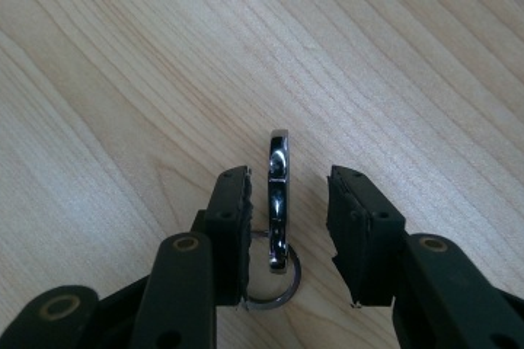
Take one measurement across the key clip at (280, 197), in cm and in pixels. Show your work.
True size: about 6.5 cm
Opposite edges: (272, 309), (286, 132)
Size in pixels = sqrt((286 - 272)^2 + (309 - 132)^2) = 178 px
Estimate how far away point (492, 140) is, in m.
0.12
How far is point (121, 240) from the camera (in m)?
0.12
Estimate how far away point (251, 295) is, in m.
0.12
